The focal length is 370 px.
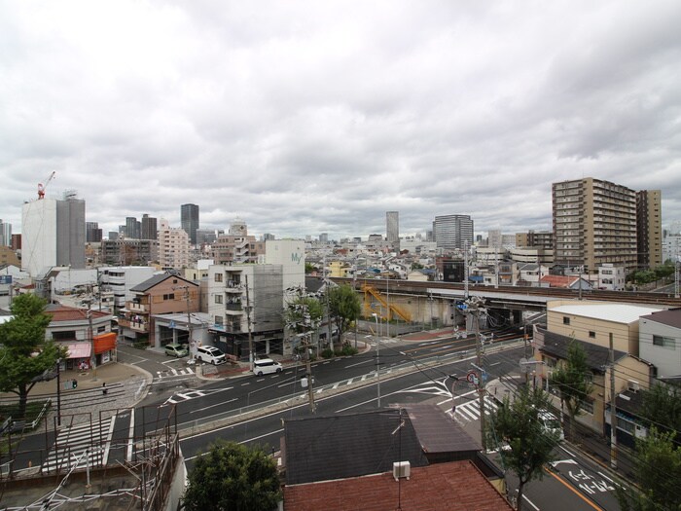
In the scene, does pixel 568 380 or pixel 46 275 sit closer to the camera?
pixel 568 380

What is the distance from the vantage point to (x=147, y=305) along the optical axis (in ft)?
132

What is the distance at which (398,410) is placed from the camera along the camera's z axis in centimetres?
1361

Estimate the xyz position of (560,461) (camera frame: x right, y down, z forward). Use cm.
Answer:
(999, 935, 1695)

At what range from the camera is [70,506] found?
26.5 feet

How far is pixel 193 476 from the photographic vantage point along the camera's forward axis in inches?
401

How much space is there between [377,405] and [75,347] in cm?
2647

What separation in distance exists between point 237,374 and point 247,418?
916 cm

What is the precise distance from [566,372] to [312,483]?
13.7 metres

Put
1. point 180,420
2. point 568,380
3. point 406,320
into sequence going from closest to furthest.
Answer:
point 568,380
point 180,420
point 406,320

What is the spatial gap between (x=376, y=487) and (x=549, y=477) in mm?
9794

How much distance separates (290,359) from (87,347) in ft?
56.9

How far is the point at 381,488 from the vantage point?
10.5 metres

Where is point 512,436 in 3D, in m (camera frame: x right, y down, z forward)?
(6.01, 6.33, 13.09)

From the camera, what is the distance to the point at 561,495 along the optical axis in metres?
14.7

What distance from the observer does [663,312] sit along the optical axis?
21875 millimetres

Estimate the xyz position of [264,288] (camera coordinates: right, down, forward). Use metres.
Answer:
(-7.15, 3.09, 35.00)

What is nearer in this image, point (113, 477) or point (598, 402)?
point (113, 477)

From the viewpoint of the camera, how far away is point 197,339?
121ft

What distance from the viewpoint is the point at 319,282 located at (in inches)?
1718

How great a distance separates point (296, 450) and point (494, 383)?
783 inches

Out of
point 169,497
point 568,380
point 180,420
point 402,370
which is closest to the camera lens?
point 169,497

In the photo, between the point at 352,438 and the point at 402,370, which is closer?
the point at 352,438
